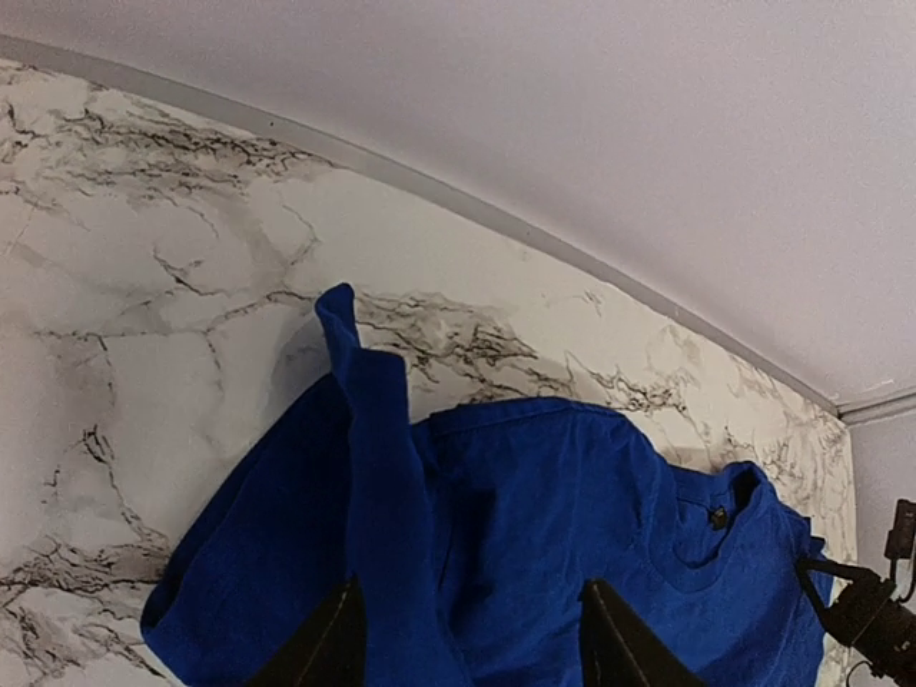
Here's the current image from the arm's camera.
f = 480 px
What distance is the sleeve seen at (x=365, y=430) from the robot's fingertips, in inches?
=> 3.0
